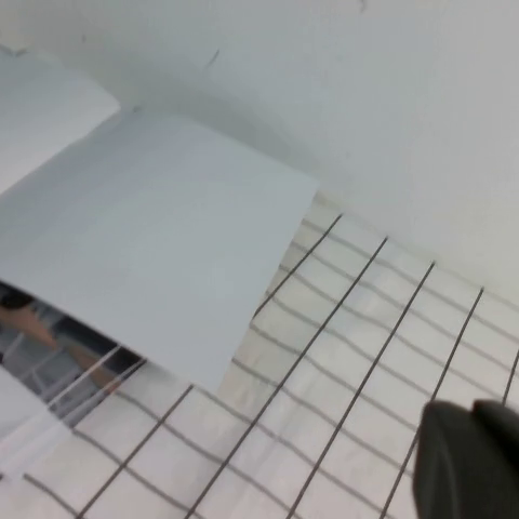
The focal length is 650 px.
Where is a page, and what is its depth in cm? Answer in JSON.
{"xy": [154, 231], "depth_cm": 50.3}
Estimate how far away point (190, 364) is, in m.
0.429
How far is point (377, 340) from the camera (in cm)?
53.6
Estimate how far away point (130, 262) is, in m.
0.470
